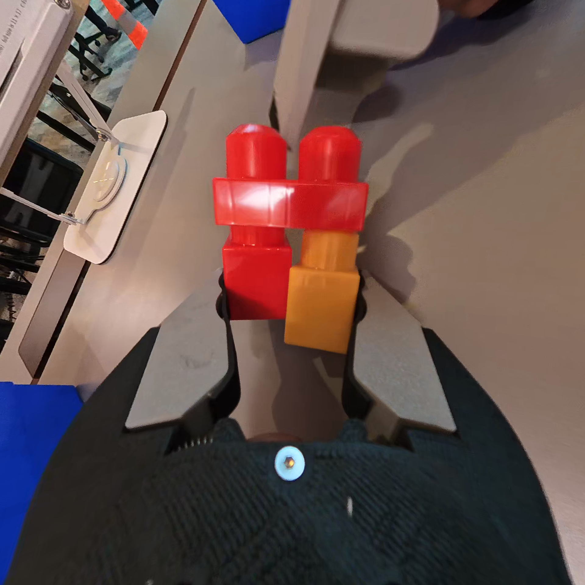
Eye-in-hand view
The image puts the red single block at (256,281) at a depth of 0.11m.
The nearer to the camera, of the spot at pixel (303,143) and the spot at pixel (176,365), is the spot at pixel (176,365).
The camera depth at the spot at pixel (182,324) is 0.09m.
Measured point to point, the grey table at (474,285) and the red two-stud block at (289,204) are 0.10m apart.
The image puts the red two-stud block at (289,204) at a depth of 0.10m.
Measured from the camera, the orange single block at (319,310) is 0.11m away.
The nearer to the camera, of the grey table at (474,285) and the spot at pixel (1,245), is the grey table at (474,285).
